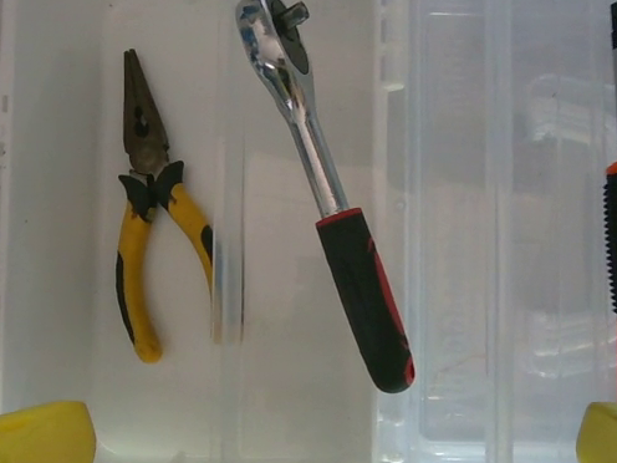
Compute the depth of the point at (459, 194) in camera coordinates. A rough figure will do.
0.25 metres.
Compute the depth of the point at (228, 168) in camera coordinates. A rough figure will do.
0.26 metres.
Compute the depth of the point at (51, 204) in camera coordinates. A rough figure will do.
0.23 metres.
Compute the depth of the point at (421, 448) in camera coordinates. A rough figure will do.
0.25 metres.
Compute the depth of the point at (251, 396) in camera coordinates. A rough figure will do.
0.25 metres.
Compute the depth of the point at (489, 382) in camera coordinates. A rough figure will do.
0.25 metres.
